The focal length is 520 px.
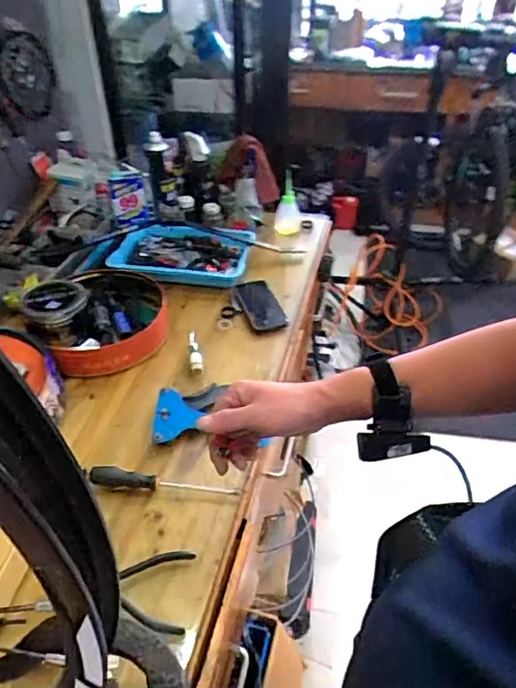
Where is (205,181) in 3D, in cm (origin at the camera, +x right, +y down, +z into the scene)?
(-14.5, -44.7, 143.6)

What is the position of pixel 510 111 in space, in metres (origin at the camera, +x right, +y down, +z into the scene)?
(0.955, -0.879, 1.969)

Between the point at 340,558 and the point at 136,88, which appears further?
the point at 340,558

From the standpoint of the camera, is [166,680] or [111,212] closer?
[166,680]

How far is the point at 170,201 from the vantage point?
4.613ft

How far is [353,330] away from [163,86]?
1.279 meters

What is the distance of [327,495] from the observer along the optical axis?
171.4 cm

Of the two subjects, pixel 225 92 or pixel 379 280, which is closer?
pixel 225 92

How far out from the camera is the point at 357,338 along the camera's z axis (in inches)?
90.69

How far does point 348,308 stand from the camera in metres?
2.220

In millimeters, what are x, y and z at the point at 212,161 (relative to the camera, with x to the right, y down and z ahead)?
(-125, -504, 1440)

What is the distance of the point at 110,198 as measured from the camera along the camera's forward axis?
1.369m

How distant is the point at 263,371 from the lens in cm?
105.5

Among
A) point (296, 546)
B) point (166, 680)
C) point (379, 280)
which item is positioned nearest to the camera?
point (166, 680)

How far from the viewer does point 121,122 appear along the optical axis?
4.703ft

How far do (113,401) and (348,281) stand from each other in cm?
153.4

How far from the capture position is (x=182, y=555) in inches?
27.50

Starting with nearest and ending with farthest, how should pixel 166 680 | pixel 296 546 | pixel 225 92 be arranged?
pixel 166 680 → pixel 296 546 → pixel 225 92

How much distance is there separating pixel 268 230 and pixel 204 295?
31.5cm

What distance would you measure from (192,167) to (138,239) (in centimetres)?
26.6

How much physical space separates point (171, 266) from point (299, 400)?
2.682 feet

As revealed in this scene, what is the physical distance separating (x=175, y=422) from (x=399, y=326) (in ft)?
5.590

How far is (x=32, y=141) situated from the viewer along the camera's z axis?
4.287 ft
